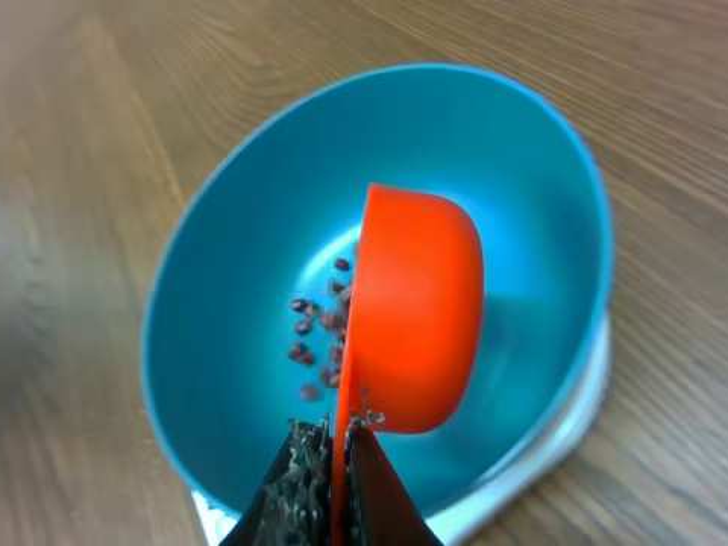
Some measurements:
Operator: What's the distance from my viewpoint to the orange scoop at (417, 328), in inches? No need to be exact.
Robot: about 4 in
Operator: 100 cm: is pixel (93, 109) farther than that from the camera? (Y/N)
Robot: N
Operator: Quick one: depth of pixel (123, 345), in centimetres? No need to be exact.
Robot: about 35 cm
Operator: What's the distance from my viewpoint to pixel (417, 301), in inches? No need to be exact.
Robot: about 4 in
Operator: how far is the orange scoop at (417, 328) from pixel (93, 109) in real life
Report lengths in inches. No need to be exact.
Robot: about 24 in
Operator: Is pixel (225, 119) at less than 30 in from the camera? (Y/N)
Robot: Y
